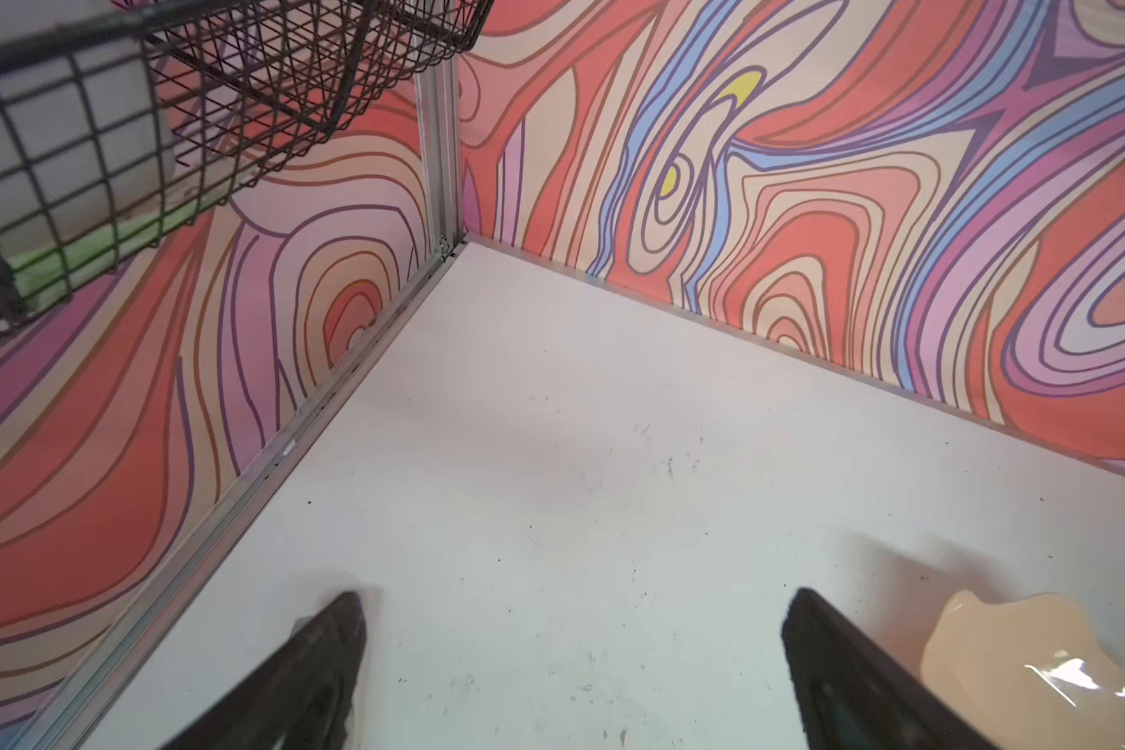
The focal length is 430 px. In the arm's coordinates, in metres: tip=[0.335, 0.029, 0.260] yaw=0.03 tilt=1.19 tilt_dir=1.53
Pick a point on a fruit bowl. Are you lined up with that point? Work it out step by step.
Fruit bowl: at (1015, 661)
Spot straight below the gripper: (495, 724)
Error right in the picture ≈ 0.395 m
Error up in the picture ≈ 0.035 m
Picture right, in the arm's axes = (cos(yaw), sin(yaw)) = (cos(0.03), sin(0.03)) = (1.000, 0.030)
Picture up, in the arm's axes = (-sin(yaw), cos(yaw)) = (-0.030, 1.000)
Move = error right × picture right + error up × picture up = 0.395 × (1.000, 0.030) + 0.035 × (-0.030, 1.000) = (0.394, 0.047) m
New position = tip + move = (0.335, 0.029) + (0.394, 0.047) = (0.729, 0.076) m
Length of the move = √(0.394² + 0.047²) = 0.397 m
Lined up (within 0.02 m)? 0.397 ≥ 0.02, so no
